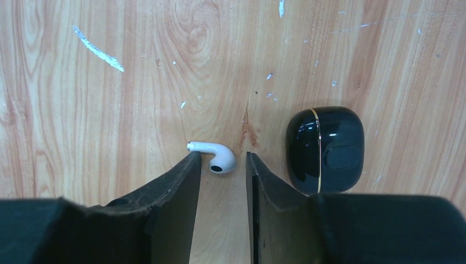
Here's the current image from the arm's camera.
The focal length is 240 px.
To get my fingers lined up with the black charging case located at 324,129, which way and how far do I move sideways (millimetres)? right by 57
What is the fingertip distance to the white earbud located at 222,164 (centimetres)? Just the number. 0.4
